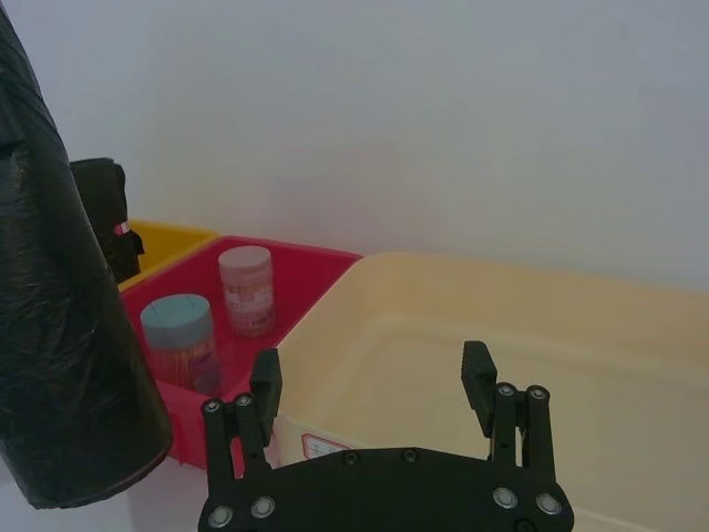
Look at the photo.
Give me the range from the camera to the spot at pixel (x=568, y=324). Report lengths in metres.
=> Around 0.404 m.
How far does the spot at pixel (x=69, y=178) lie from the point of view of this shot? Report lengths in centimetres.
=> 13.7 cm from the camera.
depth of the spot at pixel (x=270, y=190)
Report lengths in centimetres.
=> Looks like 52.2 cm.
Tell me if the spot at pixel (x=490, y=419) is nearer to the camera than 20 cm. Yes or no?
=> Yes.
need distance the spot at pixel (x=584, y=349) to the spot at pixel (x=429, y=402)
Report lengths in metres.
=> Looks like 0.164 m.
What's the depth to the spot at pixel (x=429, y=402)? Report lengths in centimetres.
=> Depth: 35.6 cm.
